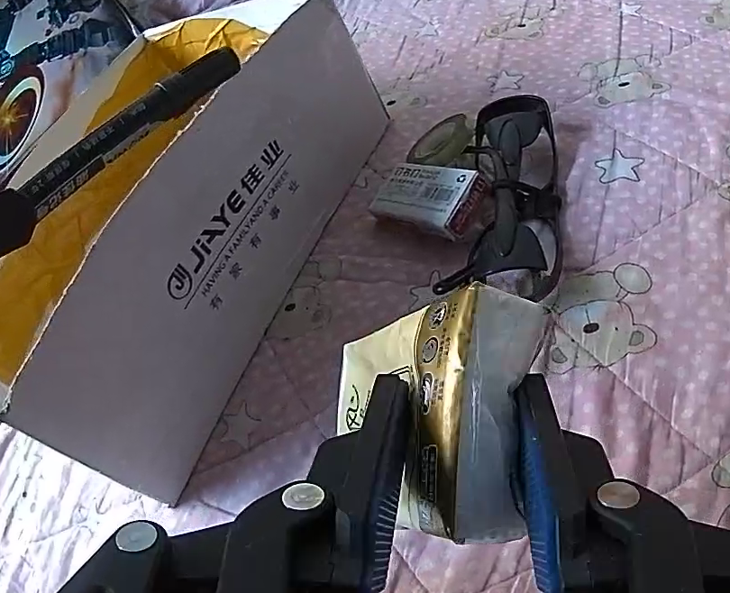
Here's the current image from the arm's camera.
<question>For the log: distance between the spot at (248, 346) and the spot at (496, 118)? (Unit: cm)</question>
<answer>20.1 centimetres</answer>
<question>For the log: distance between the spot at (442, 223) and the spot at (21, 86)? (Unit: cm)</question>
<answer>72.9 centimetres</answer>
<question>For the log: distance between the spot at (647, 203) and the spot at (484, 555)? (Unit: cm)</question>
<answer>19.9 centimetres</answer>
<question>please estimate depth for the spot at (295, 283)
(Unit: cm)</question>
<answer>34.7 centimetres</answer>
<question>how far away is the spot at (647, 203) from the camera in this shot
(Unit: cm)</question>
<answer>26.8 centimetres</answer>
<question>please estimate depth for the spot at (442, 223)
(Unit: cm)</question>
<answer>28.9 centimetres</answer>
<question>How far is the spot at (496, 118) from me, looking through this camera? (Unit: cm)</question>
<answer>31.8 centimetres</answer>
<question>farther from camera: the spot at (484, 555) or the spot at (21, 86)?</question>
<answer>the spot at (21, 86)</answer>
